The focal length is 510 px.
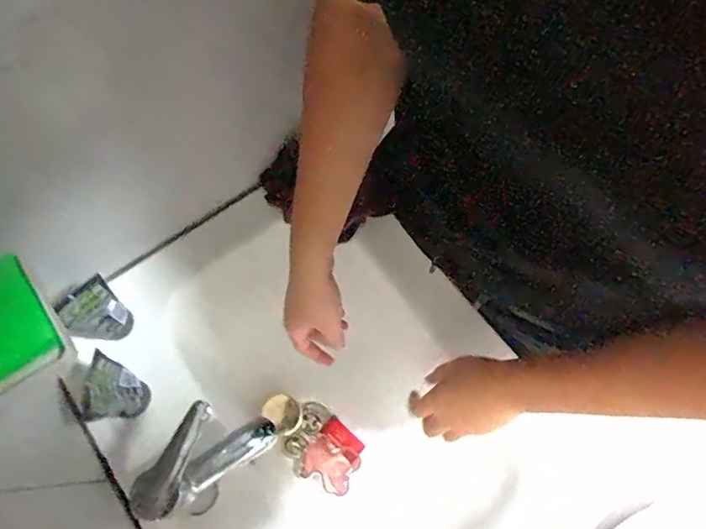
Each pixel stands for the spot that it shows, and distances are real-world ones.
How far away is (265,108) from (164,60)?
144 millimetres

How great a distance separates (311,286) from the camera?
0.558m

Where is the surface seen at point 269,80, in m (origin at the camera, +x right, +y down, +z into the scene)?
(-0.105, -0.231, 0.638)

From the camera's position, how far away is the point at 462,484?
65.8cm

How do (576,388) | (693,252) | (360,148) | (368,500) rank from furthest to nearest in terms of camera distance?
(368,500) > (360,148) > (576,388) > (693,252)

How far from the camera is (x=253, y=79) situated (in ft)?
2.049

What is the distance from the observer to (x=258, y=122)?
26.37 inches

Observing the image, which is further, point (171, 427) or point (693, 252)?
point (171, 427)

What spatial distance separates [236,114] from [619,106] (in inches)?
17.49

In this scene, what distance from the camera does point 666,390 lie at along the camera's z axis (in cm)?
38.8

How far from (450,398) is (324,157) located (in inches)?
11.44

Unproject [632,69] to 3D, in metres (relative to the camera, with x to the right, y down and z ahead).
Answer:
(0.194, -0.136, 0.354)

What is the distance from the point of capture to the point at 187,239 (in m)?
0.714

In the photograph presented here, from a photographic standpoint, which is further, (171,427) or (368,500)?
(171,427)

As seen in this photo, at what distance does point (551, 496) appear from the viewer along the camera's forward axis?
600mm

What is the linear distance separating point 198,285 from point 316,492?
0.330 meters

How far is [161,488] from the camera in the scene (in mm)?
445

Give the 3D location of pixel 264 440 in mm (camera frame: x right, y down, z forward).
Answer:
(-91, 181, 524)

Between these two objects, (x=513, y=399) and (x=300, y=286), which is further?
(x=300, y=286)

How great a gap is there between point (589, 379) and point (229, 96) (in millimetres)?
503

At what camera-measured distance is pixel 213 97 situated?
0.612 meters

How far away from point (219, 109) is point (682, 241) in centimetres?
50.9

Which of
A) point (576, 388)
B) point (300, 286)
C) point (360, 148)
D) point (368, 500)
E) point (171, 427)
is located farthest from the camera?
point (171, 427)
